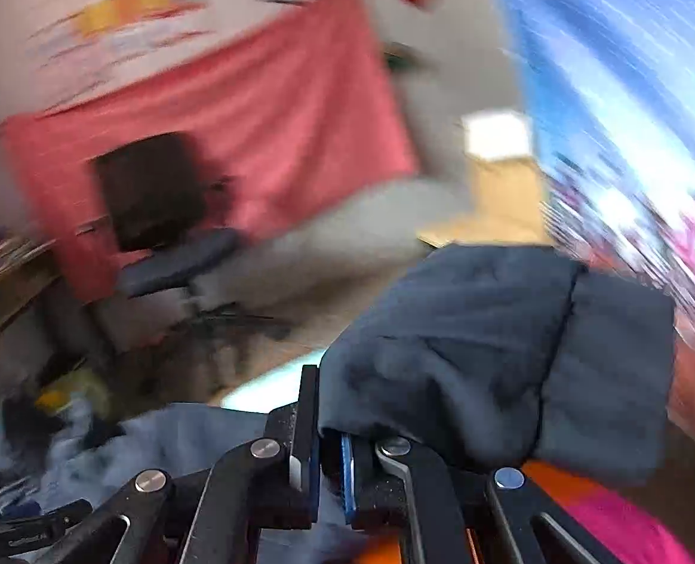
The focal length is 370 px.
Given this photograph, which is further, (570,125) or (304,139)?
(304,139)

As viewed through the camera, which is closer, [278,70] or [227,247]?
[227,247]

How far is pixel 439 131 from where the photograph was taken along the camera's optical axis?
5.901 ft

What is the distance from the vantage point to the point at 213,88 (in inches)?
55.97

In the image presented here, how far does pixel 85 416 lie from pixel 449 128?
6.452ft

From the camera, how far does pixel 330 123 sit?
1645mm

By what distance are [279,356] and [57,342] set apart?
1.29 metres

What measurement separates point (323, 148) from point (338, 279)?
67.4cm

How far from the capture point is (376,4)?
1484 millimetres

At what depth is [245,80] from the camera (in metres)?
1.45

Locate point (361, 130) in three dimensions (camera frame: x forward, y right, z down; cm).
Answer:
(169.8, 7.5, -74.1)

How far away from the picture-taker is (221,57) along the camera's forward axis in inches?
54.38

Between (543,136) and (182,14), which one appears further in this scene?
(182,14)

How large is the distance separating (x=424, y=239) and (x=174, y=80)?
4.297 feet

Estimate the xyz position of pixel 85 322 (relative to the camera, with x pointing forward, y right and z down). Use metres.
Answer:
(1.606, -1.399, 0.220)

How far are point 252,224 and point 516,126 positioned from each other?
4.048ft

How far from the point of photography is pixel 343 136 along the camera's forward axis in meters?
1.69

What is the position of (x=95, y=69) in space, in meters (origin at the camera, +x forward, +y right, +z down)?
(1.235, -1.188, -1.030)

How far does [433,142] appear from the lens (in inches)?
71.38

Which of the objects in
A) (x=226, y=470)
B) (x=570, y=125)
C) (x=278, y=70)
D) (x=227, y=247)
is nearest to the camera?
(x=226, y=470)

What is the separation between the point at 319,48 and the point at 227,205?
2.862 feet

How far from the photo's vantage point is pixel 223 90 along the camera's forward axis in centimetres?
144.0

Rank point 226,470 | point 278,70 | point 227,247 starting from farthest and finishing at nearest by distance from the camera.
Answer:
1. point 278,70
2. point 227,247
3. point 226,470
